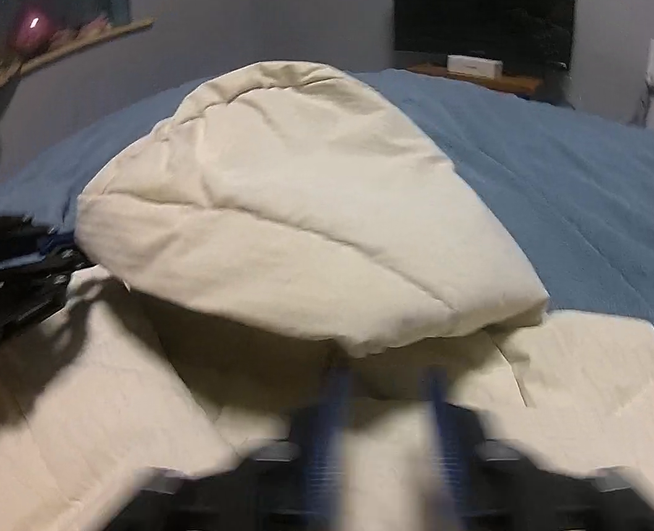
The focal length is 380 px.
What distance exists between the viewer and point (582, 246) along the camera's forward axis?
10.58 inches

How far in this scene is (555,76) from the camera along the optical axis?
1083 millimetres

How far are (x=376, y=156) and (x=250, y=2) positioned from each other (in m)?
2.10

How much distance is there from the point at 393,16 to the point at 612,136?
1143 millimetres

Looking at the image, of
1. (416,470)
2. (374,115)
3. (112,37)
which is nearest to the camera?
(416,470)

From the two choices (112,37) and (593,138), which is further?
(112,37)

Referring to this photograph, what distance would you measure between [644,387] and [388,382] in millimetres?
153

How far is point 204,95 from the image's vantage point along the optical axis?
0.836 ft

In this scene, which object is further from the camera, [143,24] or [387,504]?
[143,24]

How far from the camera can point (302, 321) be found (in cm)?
15.5

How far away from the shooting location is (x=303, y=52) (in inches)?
68.43

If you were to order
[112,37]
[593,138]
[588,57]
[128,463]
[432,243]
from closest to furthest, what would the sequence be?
[128,463] → [432,243] → [593,138] → [588,57] → [112,37]

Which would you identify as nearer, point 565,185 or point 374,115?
point 374,115

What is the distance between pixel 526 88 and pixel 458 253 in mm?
1162

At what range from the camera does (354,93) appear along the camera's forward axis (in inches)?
10.48

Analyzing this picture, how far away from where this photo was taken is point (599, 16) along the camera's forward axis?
84.9 centimetres

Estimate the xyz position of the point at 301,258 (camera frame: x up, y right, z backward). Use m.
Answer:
(0.003, -0.011, -0.169)

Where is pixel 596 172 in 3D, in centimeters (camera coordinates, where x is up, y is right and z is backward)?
(12.0, 31.9, -36.6)

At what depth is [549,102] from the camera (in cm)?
114.6

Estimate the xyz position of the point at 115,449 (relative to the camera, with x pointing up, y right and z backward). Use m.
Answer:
(-0.069, -0.087, -0.121)

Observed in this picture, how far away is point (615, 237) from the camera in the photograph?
271 mm

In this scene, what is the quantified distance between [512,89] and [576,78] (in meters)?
0.30

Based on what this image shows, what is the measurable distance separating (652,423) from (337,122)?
0.28 metres
